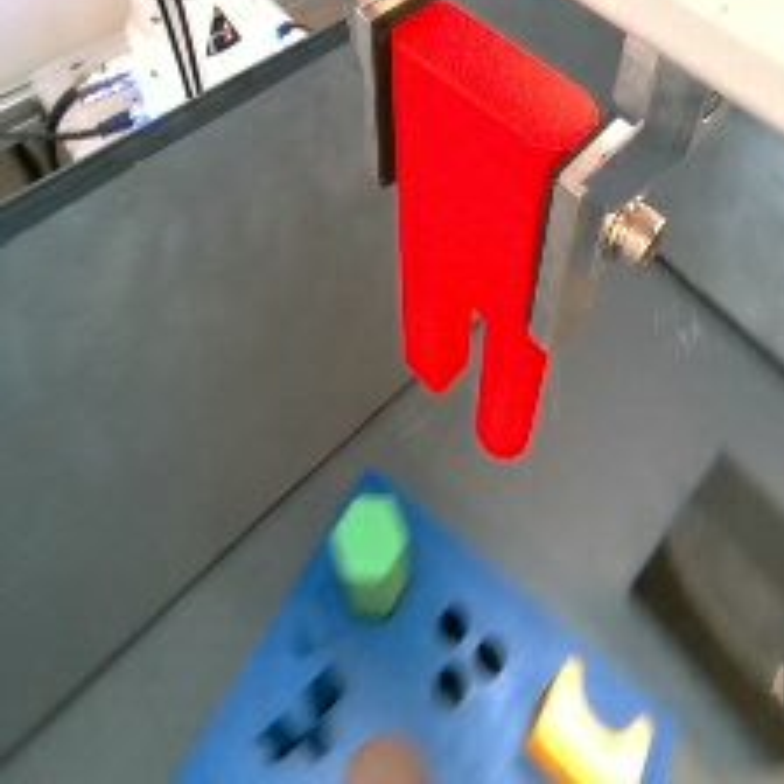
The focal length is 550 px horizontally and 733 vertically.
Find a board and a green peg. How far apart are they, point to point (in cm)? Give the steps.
Board: at (302, 715), depth ≈ 32.0 cm
Green peg: at (372, 547), depth ≈ 30.9 cm
Offset in the image plane ≈ 8.9 cm
Depth offset = 32.0 − 30.9 = 1.1 cm
Distance = √(offset in the image plane² + depth offset²) = √(8.9² + 1.1²) = 9.0 cm
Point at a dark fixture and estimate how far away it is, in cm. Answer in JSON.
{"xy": [750, 603], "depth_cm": 39.1}
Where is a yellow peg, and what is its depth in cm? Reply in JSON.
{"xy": [589, 729], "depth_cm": 26.9}
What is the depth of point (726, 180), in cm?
51.2
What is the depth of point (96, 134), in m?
0.57
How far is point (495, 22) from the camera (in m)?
0.52
